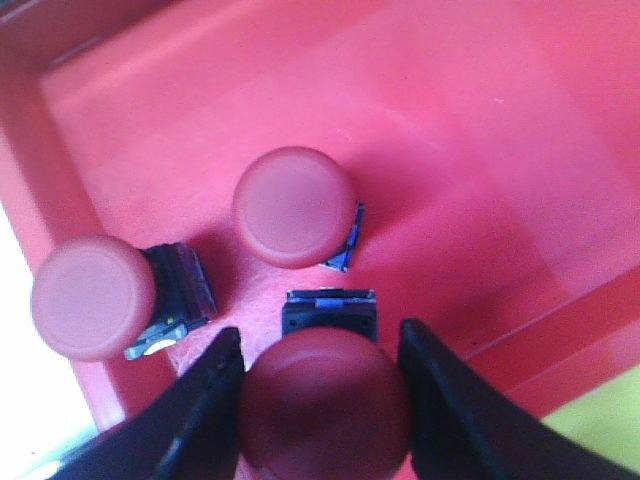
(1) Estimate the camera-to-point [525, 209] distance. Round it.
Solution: roughly 0.22 m
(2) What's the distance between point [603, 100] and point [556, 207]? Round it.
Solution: roughly 0.05 m
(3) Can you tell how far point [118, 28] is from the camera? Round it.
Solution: roughly 0.24 m
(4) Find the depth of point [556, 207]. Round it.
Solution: roughly 0.21 m
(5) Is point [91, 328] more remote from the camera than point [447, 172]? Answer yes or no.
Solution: no
